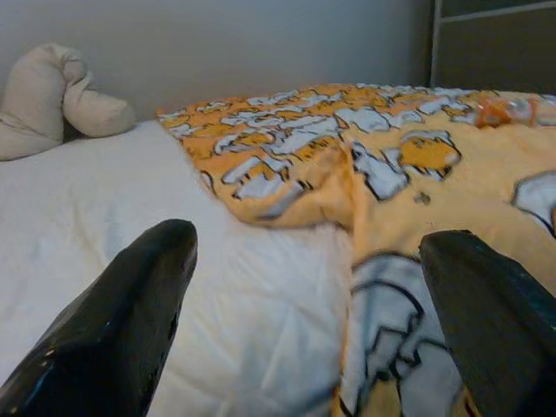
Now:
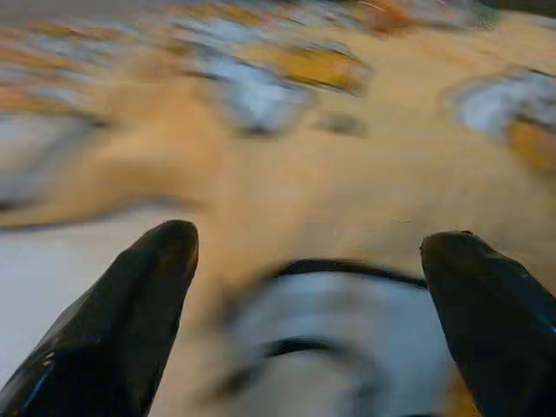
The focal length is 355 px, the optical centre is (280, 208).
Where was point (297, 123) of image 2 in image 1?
[398, 195]
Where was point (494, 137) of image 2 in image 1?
[539, 209]
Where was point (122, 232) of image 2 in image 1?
[313, 235]
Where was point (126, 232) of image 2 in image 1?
[315, 235]
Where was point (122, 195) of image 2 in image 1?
[314, 219]
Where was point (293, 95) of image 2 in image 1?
[399, 179]
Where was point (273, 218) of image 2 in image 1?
[381, 233]
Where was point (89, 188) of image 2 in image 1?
[301, 214]
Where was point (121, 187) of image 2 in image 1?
[314, 215]
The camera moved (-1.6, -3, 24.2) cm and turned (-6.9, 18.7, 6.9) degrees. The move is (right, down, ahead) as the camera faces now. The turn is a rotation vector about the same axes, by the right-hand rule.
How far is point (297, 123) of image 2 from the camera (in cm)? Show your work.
Match in image 1: (398, 195)
Lens distortion: small
Corrected for the turn = (398, 195) rotated by (6.9, -18.7, -6.9) degrees = (274, 146)
Shift in x = 274 - 297 = -23 px
Pixels from centre = 274 - 280 = -6 px
Depth = (focal length · move right - pixels from centre · move ahead) / shift = (355 · (-1.6) - (-6) · 24.2) / (-23) = (-568 - (-145.2)) / (-23) = -422.8 / (-23) = 18.4 cm
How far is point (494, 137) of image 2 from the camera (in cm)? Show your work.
Match in image 1: (539, 209)
Lens distortion: small
Corrected for the turn = (539, 209) rotated by (6.9, -18.7, -6.9) degrees = (389, 149)
Shift in x = 389 - 494 = -105 px
Pixels from centre = 389 - 280 = 109 px
Depth = (focal length · move right - pixels from centre · move ahead) / shift = (355 · (-1.6) - 109 · 24.2) / (-105) = (-568 - 2637.8) / (-105) = -3205.8 / (-105) = 30.5 cm
